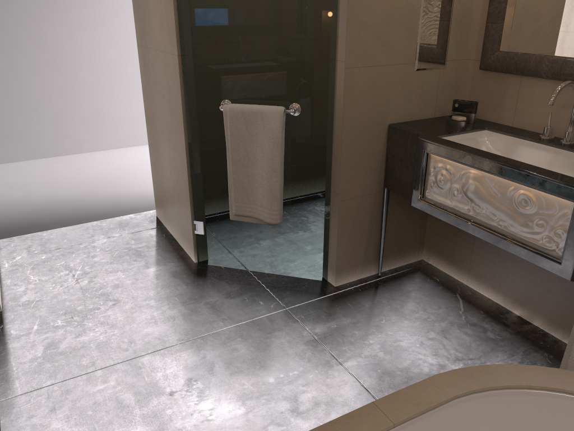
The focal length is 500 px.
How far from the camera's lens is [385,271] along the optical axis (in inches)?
111

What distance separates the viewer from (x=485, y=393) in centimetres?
123

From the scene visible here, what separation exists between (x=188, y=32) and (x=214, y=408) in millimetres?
4330

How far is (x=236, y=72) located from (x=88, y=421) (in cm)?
439

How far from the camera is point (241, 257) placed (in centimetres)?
543

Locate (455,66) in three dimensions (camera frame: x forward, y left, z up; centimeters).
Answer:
(256, -87, 77)

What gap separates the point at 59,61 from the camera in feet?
15.3

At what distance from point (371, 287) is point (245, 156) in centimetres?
97

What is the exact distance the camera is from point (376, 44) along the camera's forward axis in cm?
227

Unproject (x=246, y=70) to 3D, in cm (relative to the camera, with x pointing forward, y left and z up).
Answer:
(551, 44, 160)

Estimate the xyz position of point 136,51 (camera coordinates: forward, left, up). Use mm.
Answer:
(4956, 1501, 1635)

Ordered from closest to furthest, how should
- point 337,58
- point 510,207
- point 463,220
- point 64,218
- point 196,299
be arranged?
point 510,207 < point 463,220 < point 337,58 < point 196,299 < point 64,218

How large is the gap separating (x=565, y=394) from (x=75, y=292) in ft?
7.48

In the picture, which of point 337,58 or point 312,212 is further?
point 312,212

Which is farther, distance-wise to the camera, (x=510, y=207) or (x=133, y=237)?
(x=133, y=237)

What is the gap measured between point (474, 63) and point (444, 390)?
1.87 m

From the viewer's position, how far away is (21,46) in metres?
4.46

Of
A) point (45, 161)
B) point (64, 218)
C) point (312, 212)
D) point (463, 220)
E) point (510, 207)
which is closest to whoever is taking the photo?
point (510, 207)

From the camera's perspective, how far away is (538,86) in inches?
89.1

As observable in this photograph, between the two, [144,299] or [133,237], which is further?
[133,237]

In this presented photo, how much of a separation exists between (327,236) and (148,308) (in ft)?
8.70

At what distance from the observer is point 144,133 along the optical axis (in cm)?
528

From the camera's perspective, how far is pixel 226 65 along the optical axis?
218 inches
